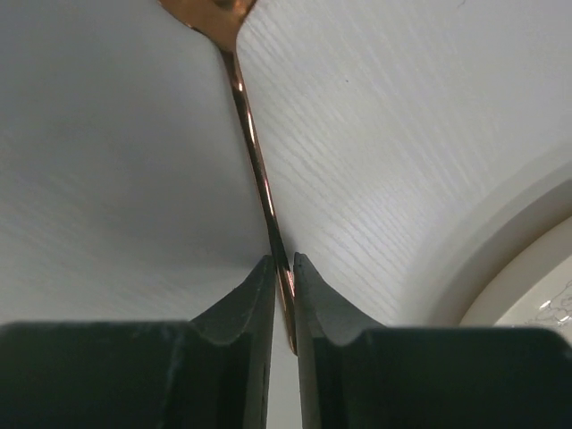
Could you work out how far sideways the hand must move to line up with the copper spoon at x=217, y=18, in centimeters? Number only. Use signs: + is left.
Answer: +1.9
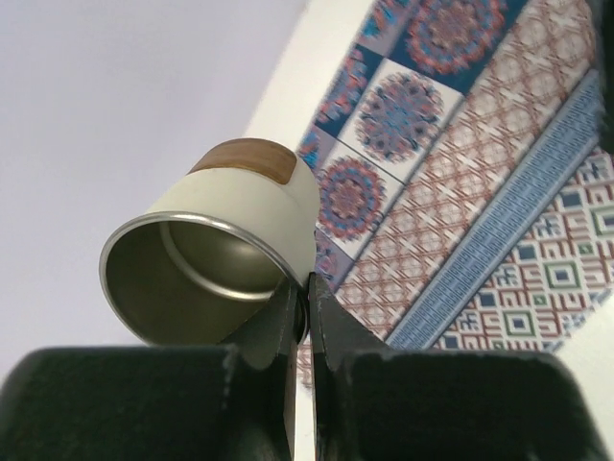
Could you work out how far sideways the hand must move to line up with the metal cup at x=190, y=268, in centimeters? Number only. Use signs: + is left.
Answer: +5.4
